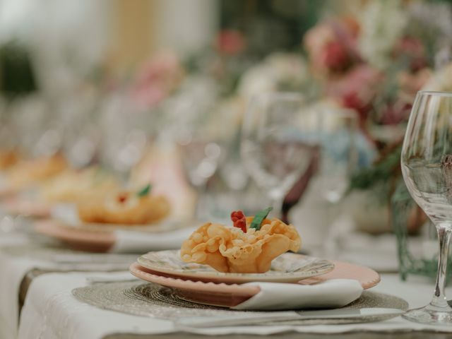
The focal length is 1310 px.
I'm wondering how far the white ceramic plate @ (207, 274) is from the white napkin @ (303, 296). Answer in meters. No need to be exact.
0.1
checking depth order, the wine glass @ (277, 143) or the white napkin @ (303, 296) nearer the camera?
white napkin
So is the white ceramic plate @ (207, 274) further from the camera than 0.6 meters, would you say? Reply YES or NO.
YES
